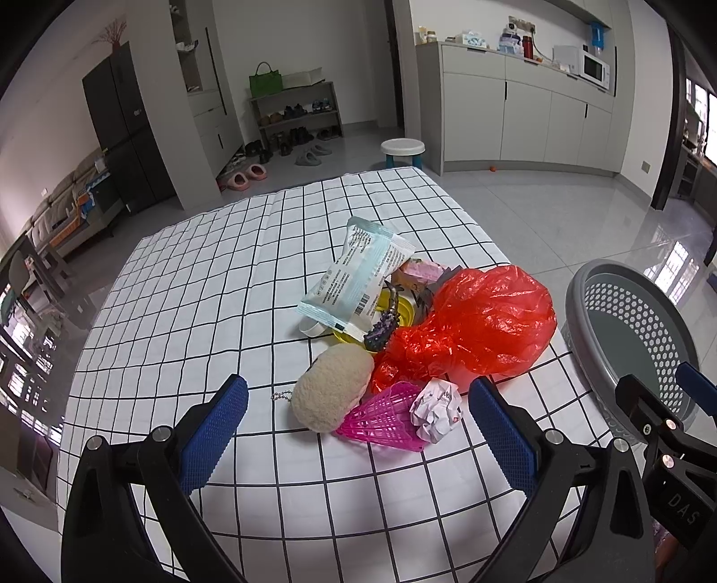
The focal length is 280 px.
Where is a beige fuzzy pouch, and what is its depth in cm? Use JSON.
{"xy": [332, 395], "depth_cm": 17.3}
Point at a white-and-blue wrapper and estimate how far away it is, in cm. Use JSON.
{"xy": [354, 277], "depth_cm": 23.9}
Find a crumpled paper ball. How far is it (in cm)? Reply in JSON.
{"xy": [437, 411], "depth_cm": 17.4}
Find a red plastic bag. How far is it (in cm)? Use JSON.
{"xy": [475, 327], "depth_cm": 18.6}
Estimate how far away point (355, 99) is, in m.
2.268
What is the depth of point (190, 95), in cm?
116.7
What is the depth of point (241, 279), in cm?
34.3
